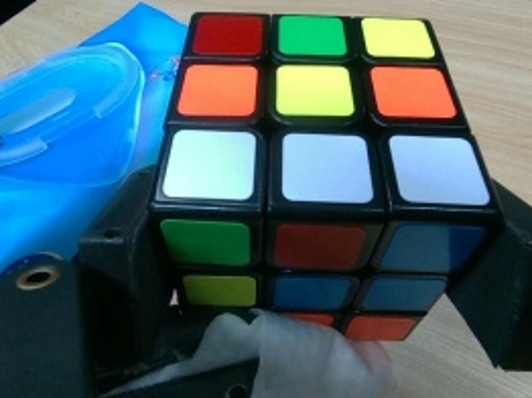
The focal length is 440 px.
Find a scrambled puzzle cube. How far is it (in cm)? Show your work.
Pixel: (325, 208)
Edge pixels: (160, 171), (489, 181)
Size in pixels = sqrt((489 - 160)^2 + (181 - 171)^2) = 329 px
True size: about 5.5 cm
Depth = focal length * true size / size in pixels = 440 * 5.5 / 329 = 7.4 cm
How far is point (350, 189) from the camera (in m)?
0.072
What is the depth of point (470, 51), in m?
0.299
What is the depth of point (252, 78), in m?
0.084
